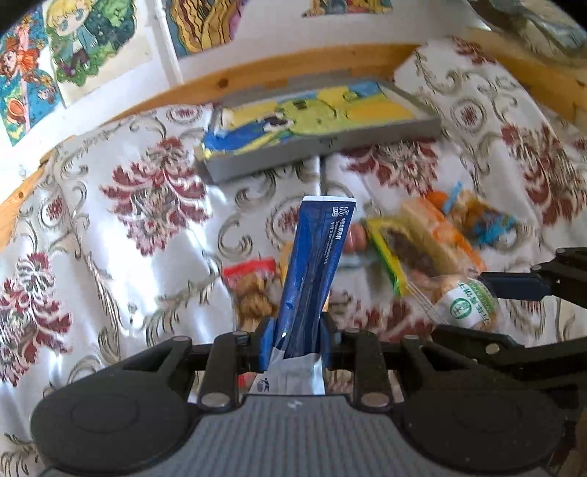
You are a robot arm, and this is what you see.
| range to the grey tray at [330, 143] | 34 centimeters |
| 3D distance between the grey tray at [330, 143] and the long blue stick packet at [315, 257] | 23 centimeters |
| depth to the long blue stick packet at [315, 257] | 18 centimeters |
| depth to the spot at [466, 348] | 12 centimeters |
